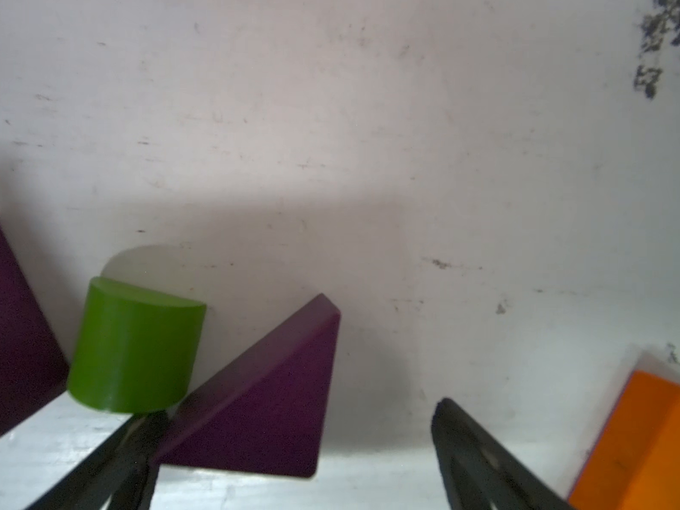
For avoiding the green half-round block at <134, 348>, which lateral direction is correct for the gripper? right
hey, in this photo is the green half-round block at <134, 348> on the left or right side of the smaller purple triangle? left
Which vertical direction in the image takes the gripper toward the smaller purple triangle, down or up? up
